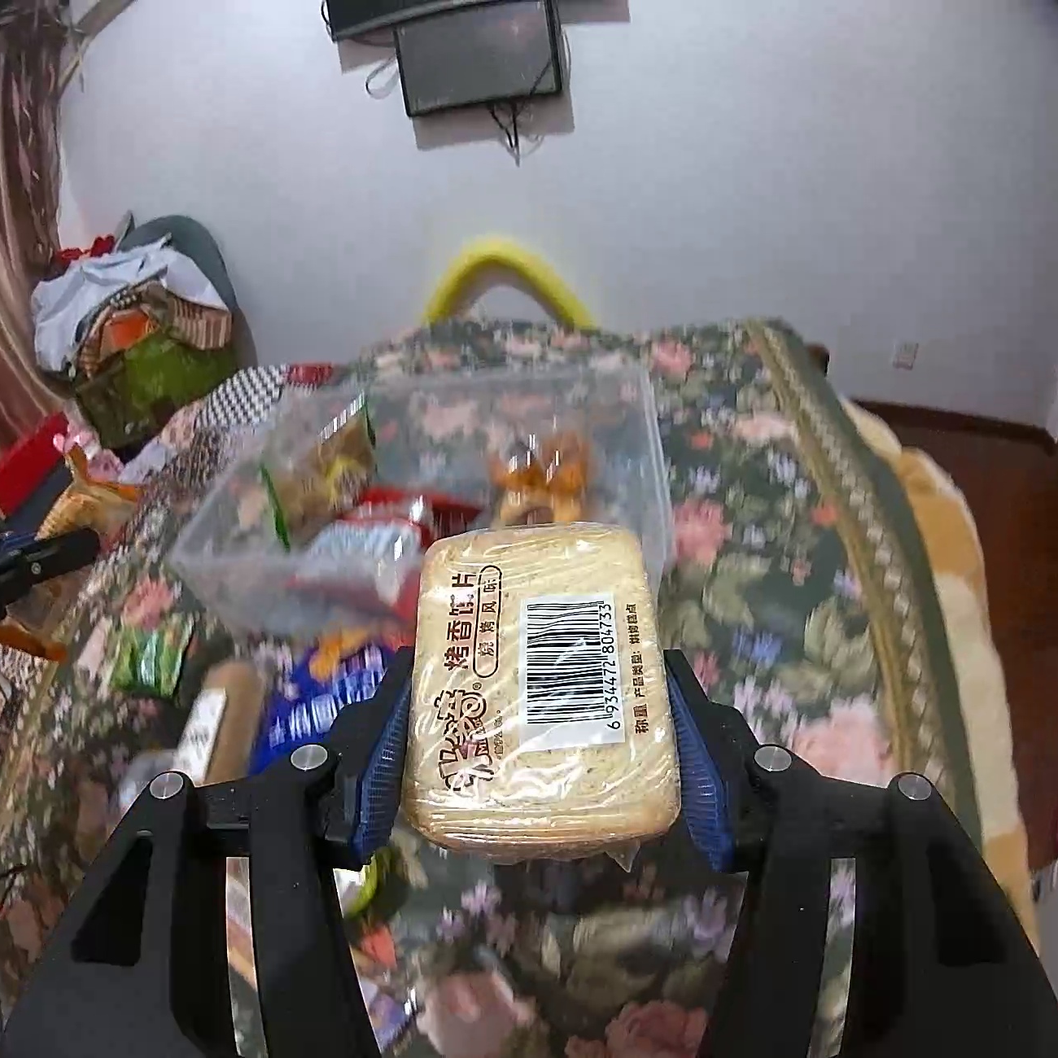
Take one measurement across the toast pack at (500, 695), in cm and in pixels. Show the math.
Actual size ~ 5.2 cm
Edges: (411, 703), (665, 683)
Size in the image = sqrt((665 - 411)**2 + (703 - 683)**2) = 255 px
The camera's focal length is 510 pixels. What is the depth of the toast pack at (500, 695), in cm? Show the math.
Depth = focal length * actual size / size in the image = 510 * 5.2 / 255 = 10.4 cm
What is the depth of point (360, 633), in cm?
22.2
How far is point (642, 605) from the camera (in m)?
0.109
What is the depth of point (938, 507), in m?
0.265
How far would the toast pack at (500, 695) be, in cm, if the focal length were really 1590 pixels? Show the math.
Depth = focal length * actual size / size in the image = 1590 * 5.2 / 255 = 32.4 cm
